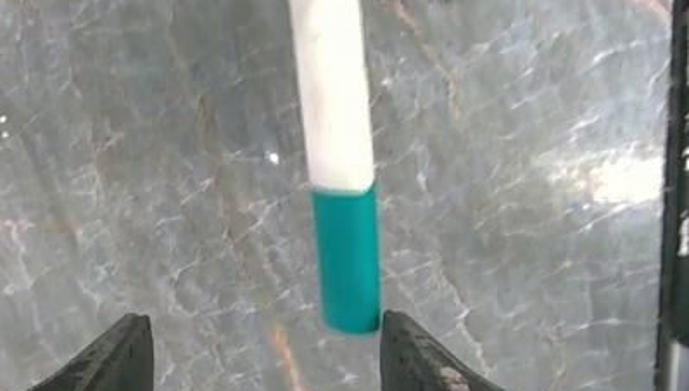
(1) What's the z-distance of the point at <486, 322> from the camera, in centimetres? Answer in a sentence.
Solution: The distance between the lens and the point at <486, 322> is 33.5 cm.
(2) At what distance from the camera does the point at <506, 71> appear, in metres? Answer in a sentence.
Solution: The point at <506, 71> appears at a camera distance of 0.312 m.
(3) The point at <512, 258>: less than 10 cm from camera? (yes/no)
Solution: no
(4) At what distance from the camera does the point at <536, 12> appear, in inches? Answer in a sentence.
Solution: Relative to the camera, the point at <536, 12> sits at a depth of 12.0 in.
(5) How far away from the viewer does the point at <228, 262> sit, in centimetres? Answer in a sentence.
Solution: Seen from the camera, the point at <228, 262> lies at a depth of 34.3 cm.
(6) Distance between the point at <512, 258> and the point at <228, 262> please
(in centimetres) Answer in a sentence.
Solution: In the real scene, the point at <512, 258> and the point at <228, 262> are separated by 12.6 cm, point to point.
